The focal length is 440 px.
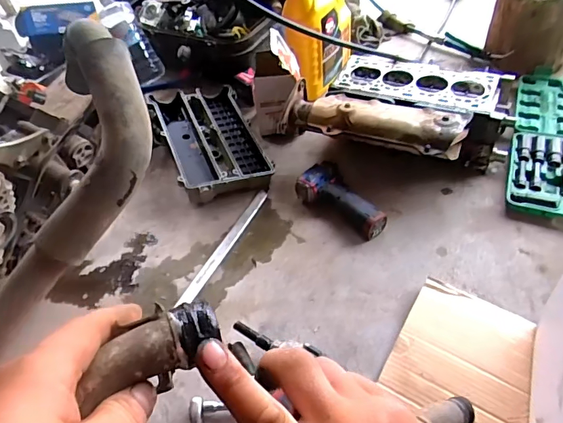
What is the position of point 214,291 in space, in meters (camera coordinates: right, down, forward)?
(-0.125, 0.149, 0.822)

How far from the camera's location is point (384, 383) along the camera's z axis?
2.227 ft

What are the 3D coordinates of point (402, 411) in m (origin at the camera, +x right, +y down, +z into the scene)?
(0.068, 0.112, 0.249)

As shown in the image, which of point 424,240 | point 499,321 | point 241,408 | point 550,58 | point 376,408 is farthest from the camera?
point 550,58

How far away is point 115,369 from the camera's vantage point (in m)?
0.212

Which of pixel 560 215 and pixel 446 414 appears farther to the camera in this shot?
pixel 560 215

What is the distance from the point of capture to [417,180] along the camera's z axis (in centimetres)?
100.2

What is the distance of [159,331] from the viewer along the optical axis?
0.224 metres

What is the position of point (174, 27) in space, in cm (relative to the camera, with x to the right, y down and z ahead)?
(-30.1, -51.5, 124.3)

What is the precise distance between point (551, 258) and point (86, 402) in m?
0.828

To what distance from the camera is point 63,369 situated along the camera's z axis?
188mm

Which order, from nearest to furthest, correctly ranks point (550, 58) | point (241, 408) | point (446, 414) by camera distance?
1. point (241, 408)
2. point (446, 414)
3. point (550, 58)

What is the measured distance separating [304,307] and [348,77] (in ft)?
1.782

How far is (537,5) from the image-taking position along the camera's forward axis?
3.416 ft

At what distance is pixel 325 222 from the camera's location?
0.907 meters

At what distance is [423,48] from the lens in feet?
4.227

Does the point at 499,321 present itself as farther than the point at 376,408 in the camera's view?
Yes

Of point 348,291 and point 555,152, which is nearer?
point 348,291

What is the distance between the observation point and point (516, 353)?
2.273ft

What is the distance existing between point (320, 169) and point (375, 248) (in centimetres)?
20.3

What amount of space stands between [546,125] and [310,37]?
581mm

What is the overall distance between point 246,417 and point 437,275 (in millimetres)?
653

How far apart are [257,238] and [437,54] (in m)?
0.818
